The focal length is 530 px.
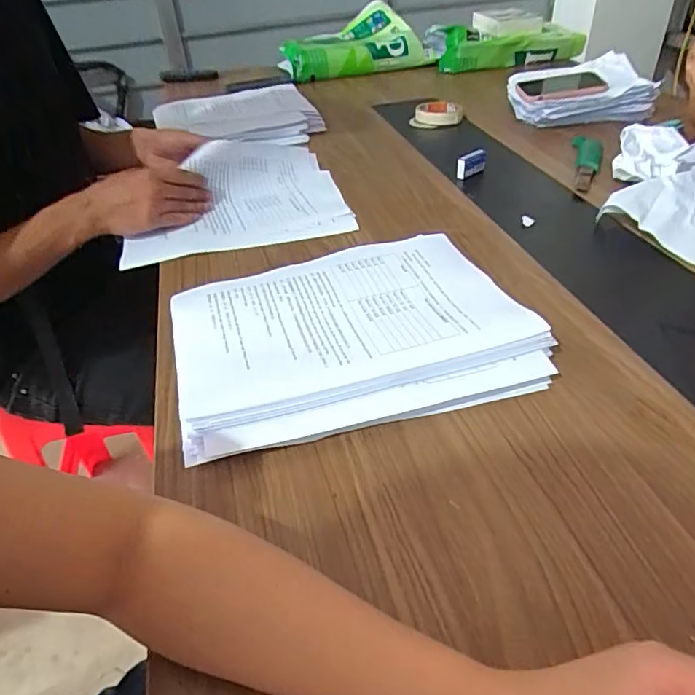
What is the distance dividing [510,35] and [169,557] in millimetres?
1322

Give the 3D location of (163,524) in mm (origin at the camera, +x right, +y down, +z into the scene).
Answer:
(-101, 97, 290)

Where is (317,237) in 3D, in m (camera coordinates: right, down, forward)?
(-0.038, -0.141, 0.681)

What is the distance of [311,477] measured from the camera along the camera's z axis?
391 millimetres

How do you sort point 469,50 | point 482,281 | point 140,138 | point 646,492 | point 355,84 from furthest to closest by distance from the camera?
1. point 355,84
2. point 469,50
3. point 140,138
4. point 482,281
5. point 646,492

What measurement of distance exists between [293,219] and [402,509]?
47.7 cm

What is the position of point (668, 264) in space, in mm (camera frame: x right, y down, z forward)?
(355, -91, 585)

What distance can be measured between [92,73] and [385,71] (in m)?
1.248

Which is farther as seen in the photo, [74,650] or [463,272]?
[74,650]

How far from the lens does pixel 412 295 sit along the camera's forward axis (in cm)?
52.4

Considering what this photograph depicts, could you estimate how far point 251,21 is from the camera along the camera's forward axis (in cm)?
184.4

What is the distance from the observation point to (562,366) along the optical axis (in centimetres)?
46.3

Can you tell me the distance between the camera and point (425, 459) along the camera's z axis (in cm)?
40.0

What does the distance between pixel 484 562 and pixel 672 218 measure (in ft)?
1.670

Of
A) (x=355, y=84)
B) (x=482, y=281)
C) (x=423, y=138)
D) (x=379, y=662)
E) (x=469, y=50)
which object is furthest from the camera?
(x=355, y=84)

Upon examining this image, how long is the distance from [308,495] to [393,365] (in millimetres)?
127

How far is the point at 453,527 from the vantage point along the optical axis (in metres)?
0.355

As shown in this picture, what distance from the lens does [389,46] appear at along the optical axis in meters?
1.286

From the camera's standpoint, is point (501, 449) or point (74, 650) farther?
point (74, 650)

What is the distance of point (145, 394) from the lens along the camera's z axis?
0.777m

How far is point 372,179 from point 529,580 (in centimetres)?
64.4

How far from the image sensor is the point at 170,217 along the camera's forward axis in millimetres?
704

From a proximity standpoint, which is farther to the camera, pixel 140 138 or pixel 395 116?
pixel 395 116
